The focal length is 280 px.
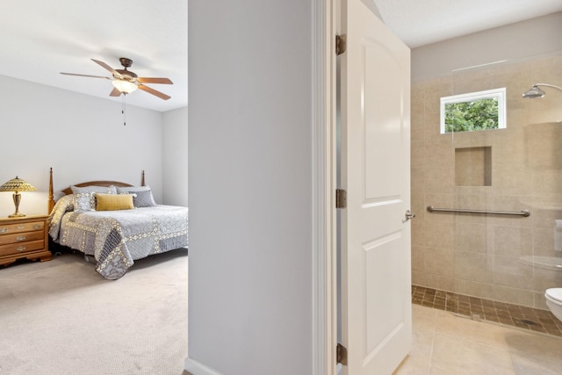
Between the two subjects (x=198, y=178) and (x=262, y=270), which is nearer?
(x=262, y=270)

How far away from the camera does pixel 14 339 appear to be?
1.95 m

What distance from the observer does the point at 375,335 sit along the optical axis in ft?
4.74

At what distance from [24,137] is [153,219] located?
2.42m

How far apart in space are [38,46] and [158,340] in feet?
11.1

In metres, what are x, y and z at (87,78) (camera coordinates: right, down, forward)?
(-2.79, -1.57, 3.99)

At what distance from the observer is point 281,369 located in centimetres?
126

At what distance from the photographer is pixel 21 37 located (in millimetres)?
2857

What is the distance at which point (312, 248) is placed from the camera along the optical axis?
3.84ft

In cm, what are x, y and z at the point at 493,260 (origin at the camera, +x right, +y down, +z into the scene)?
(188, 64, 245)

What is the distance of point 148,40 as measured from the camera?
291 cm

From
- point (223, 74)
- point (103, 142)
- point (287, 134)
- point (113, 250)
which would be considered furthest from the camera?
point (103, 142)

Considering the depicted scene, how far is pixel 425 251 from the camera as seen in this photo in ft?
9.42

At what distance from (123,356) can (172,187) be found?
14.4 ft

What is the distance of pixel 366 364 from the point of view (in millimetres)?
1368

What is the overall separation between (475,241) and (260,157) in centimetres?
233

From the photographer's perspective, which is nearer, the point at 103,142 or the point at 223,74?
the point at 223,74

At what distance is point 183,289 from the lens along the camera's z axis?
2.93 meters

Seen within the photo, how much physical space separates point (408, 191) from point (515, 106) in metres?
1.46

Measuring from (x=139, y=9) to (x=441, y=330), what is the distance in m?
3.57

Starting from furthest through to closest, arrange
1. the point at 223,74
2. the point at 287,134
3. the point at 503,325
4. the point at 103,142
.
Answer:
the point at 103,142 → the point at 503,325 → the point at 223,74 → the point at 287,134

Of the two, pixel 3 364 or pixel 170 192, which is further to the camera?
pixel 170 192

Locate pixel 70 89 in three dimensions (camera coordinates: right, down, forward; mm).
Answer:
(-3408, -1594, 4492)
